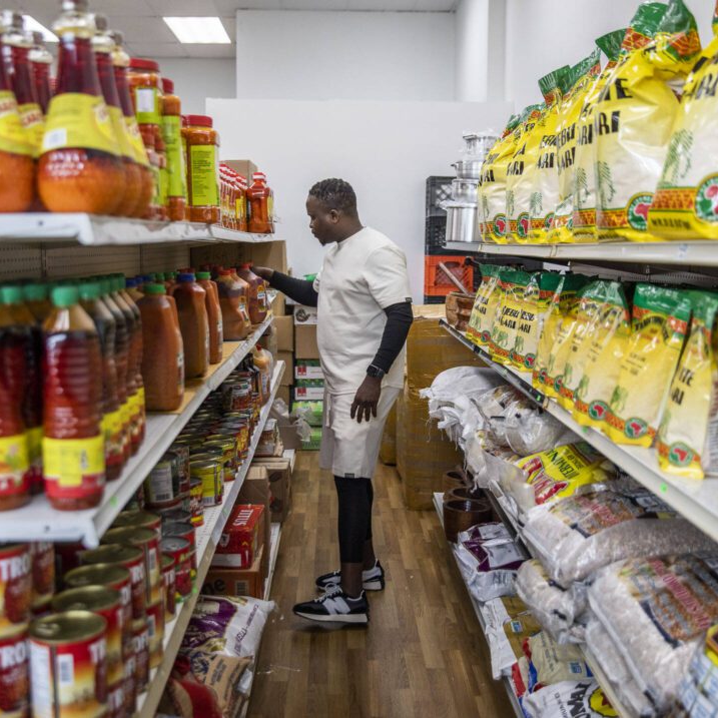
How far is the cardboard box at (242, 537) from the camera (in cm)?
307.2
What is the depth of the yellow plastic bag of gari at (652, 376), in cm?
168.7
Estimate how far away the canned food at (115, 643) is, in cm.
135.2
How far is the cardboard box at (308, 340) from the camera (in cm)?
619.9
